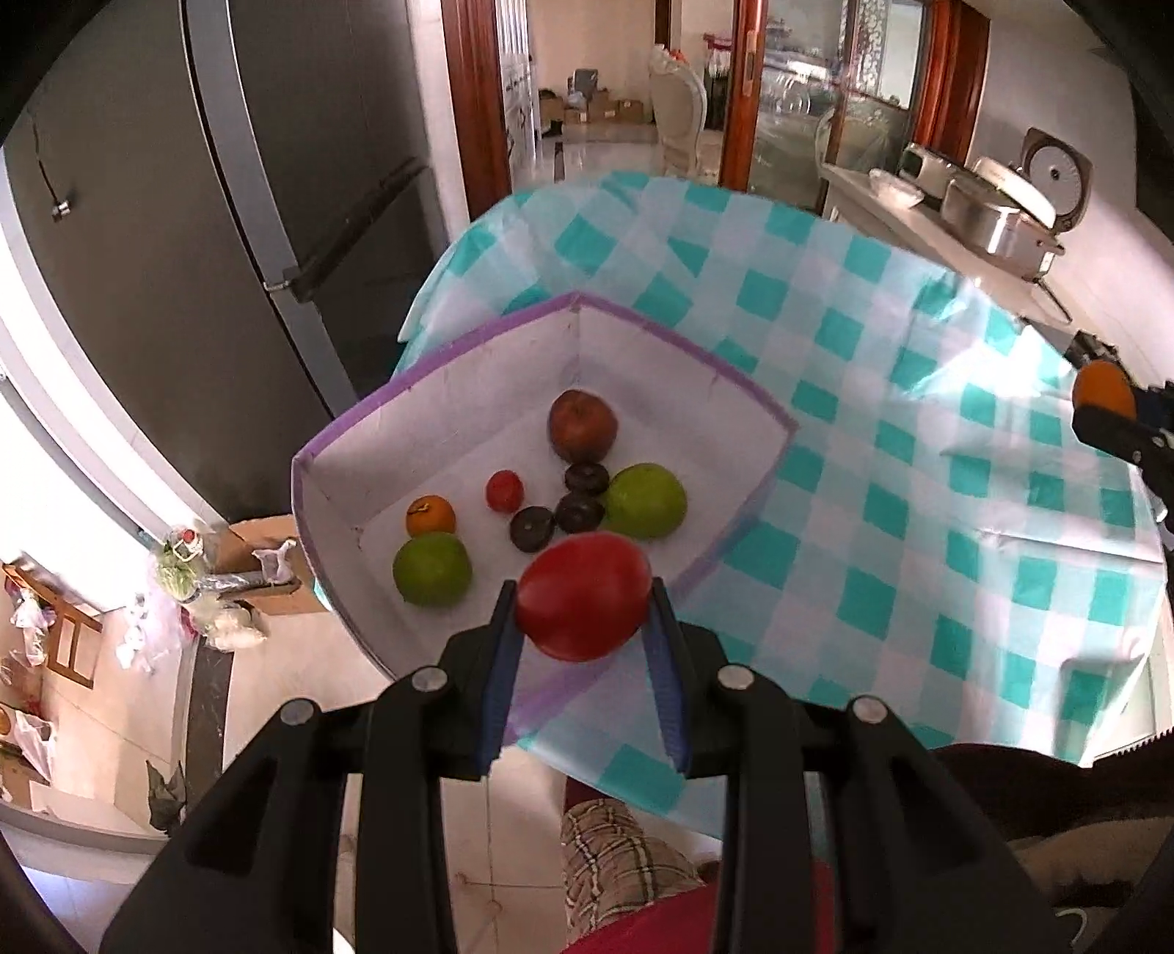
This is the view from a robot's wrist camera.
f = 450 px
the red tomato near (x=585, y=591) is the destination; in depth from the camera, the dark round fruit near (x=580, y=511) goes closer
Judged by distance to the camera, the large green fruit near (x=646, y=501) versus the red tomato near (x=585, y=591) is farther.
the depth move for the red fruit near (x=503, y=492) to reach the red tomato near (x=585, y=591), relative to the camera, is closer
